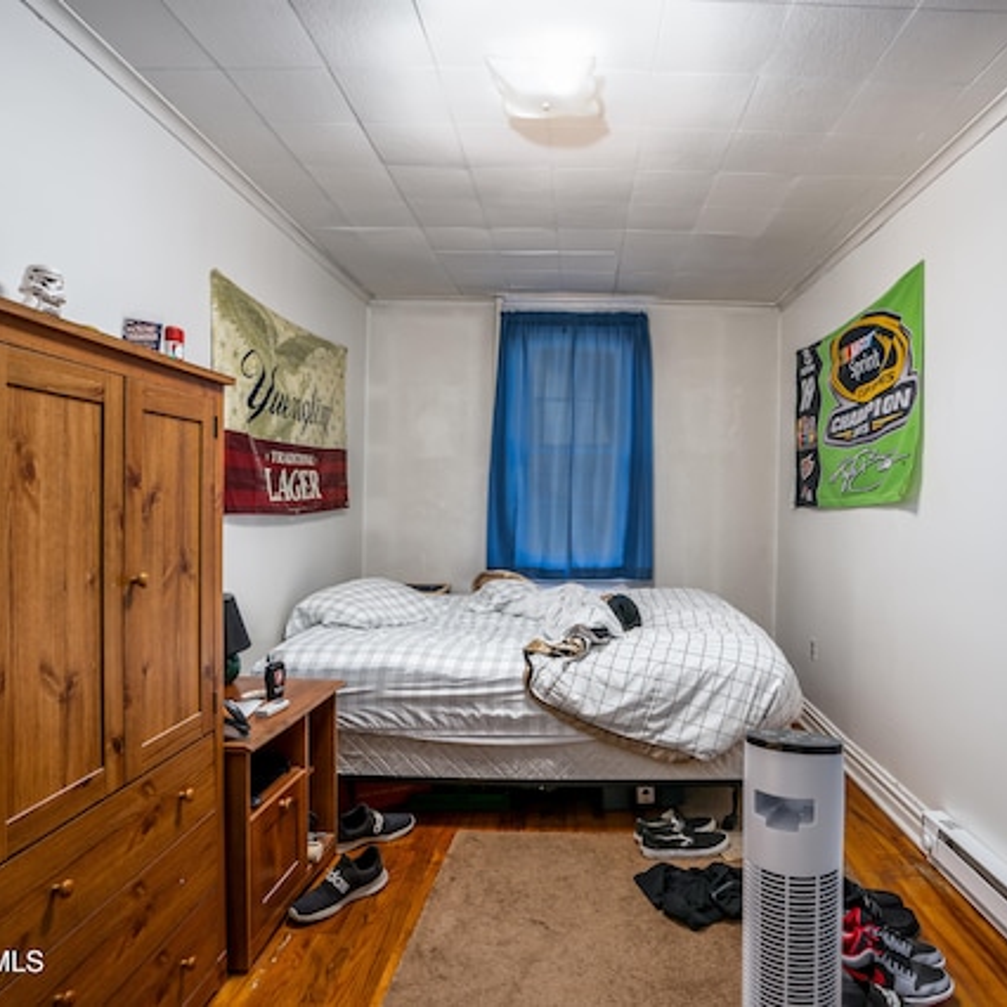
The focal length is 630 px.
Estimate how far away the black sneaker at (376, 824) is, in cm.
237.3
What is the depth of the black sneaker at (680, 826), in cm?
236.9
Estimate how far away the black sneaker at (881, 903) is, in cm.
183.1
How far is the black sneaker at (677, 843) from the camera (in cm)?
227.5
